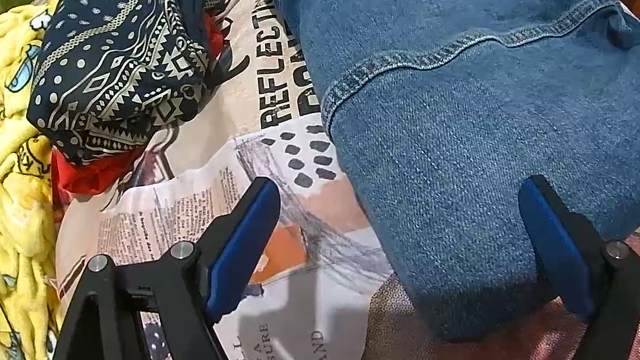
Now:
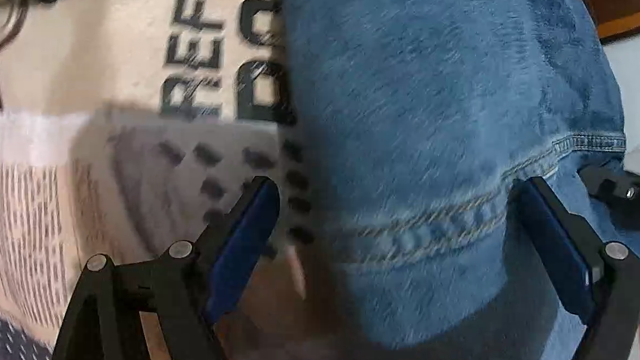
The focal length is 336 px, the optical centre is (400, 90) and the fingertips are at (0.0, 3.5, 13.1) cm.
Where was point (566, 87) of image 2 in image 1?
out of view
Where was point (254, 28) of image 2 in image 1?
[304, 78]
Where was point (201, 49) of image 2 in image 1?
[277, 97]
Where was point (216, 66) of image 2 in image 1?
[286, 100]
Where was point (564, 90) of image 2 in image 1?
[510, 0]
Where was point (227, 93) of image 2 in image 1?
[293, 107]
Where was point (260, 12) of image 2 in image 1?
[305, 71]
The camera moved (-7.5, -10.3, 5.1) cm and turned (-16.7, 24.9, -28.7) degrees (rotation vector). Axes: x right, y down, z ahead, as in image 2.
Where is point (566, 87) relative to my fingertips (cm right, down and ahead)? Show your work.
Match in image 1: out of view, so can't triangulate
Depth: about 17.0 cm
Right of the camera: about 9.3 cm
Down from the camera: about -0.2 cm
From the fingertips = (right, down, depth) - fingertips = (9.3, -0.2, 17.0) - (0.0, 3.5, 13.1) = (9.3, -3.7, 3.9) cm
Would the fingertips close on that exact spot? no
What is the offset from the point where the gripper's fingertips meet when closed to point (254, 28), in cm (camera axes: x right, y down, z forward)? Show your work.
Match in image 1: (304, 78)
Lens distortion: noticeable, but triangulation still works here
Without the rotation = (304, 78) rotated by (16.7, -24.9, 28.7) degrees = (154, -147)
Shift in y = -147 - 28 = -175 px
Pixels from centre = -147 - 90 = -237 px
Depth = (focal length * move down - pixels from centre * move ahead) / shift = (336 * (-10.3) - (-237) * 5.1) / (-175) = (-3460.8 - (-1208.7)) / (-175) = -2252.1 / (-175) = 12.9 cm
Right of the camera: about -6.1 cm
Down from the camera: about -2.6 cm
From the fingertips = (right, down, depth) - fingertips = (-6.1, -2.6, 12.9) - (0.0, 3.5, 13.1) = (-6.1, -6.1, -0.2) cm
Would the fingertips close on that exact spot? no
